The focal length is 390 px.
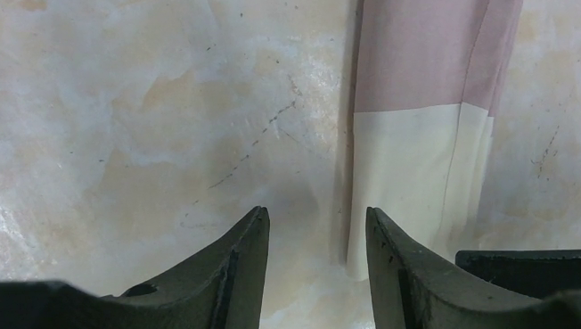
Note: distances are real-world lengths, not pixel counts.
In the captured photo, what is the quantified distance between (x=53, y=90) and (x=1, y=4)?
2.9cm

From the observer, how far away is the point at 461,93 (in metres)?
0.181

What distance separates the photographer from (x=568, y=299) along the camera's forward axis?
3.2 cm

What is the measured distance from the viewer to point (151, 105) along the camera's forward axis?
0.146 meters

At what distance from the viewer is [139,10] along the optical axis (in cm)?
13.9

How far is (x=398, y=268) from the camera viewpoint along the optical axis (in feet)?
0.290

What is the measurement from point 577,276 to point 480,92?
9.2 centimetres

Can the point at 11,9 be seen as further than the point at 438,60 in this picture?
No

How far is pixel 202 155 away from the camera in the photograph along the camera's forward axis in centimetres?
15.5

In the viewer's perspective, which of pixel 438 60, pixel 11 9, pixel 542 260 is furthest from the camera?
pixel 438 60

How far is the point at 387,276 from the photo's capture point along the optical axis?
0.320 ft

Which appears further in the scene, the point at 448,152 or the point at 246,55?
the point at 448,152

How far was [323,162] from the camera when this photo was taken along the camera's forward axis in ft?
0.563

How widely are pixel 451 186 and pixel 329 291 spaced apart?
0.265ft

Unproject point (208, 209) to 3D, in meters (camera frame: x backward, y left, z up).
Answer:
(-0.159, 0.033, -0.018)

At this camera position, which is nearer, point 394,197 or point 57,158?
point 57,158

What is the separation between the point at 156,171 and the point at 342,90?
8.4 centimetres

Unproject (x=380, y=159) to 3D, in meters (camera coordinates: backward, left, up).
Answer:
(-0.172, -0.041, 0.002)

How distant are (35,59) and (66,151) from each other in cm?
3.2

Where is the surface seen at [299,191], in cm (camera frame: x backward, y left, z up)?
(-17.1, -0.4, -1.2)

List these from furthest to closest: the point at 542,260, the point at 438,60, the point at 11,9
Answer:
1. the point at 438,60
2. the point at 542,260
3. the point at 11,9

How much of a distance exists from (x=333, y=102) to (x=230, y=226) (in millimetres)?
69

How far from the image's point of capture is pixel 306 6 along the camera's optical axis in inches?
6.18
